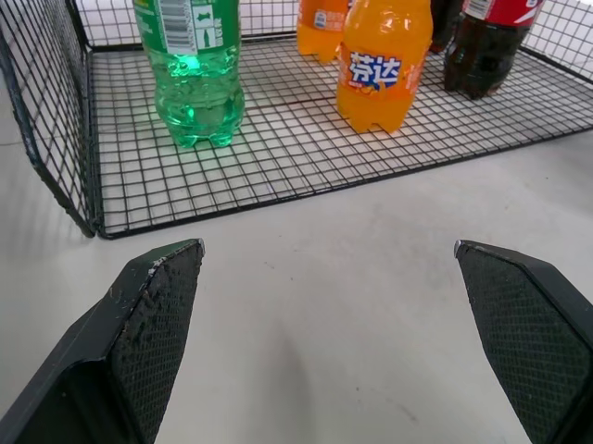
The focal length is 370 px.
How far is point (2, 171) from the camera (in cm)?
21.6
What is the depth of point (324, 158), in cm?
25.4
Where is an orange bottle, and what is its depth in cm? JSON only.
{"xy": [387, 32], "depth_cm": 24.0}
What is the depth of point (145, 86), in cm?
31.7
